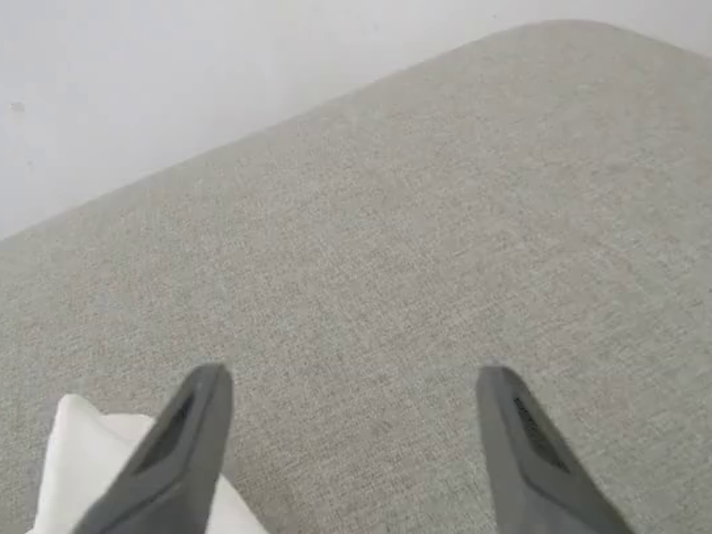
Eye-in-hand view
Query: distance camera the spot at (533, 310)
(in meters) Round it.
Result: About 0.25m from the camera.
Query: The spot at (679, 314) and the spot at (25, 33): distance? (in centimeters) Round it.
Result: About 51cm.
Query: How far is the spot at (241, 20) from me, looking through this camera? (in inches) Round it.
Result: The depth is 22in.
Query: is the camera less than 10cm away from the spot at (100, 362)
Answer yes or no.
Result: no
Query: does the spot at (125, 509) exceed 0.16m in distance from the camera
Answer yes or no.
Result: no
